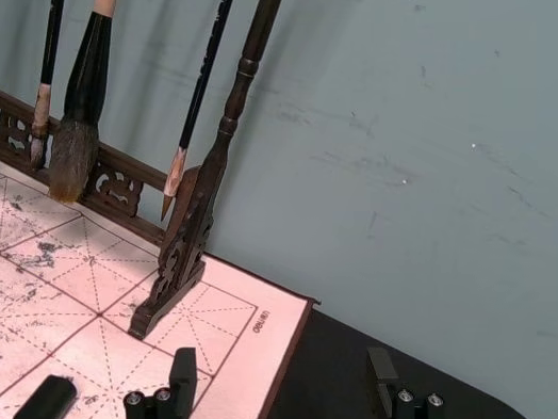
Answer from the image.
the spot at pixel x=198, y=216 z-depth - 31.4 centimeters.
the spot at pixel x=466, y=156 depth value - 37.5 centimeters.
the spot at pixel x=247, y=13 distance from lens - 38.0 centimeters.
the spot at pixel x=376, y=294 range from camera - 43.1 centimeters.
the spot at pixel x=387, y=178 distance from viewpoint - 39.7 centimeters.
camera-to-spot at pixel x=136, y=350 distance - 29.9 centimeters.
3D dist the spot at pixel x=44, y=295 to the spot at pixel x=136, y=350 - 8.5 centimeters.
